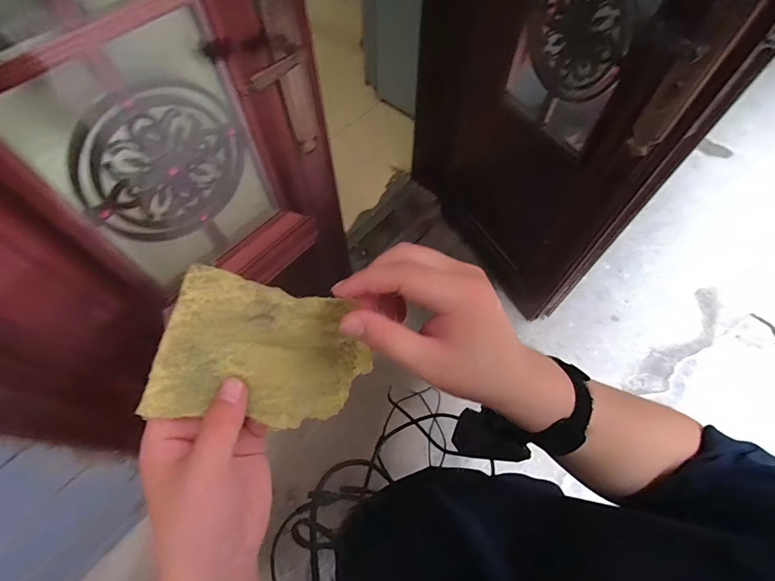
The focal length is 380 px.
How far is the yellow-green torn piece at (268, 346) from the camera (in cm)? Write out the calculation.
Opposite edges: (155, 353), (372, 353)
Physical size ~ 14.7 cm
Size in the image = 372 - 155 = 217 px
Distance from the camera = focal length * physical size / size in the image = 380 * 14.7 / 217 = 25.7 cm
